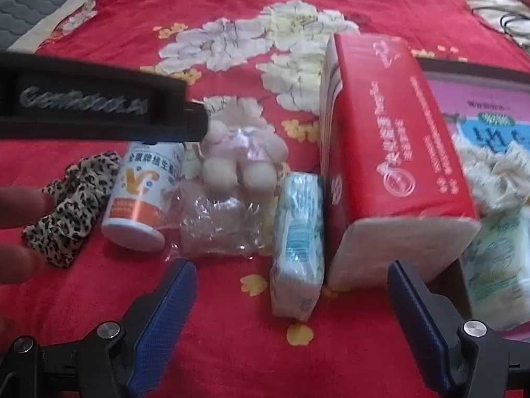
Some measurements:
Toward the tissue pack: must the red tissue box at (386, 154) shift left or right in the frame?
left
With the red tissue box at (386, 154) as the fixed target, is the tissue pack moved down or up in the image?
up
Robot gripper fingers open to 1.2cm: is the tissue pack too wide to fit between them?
yes
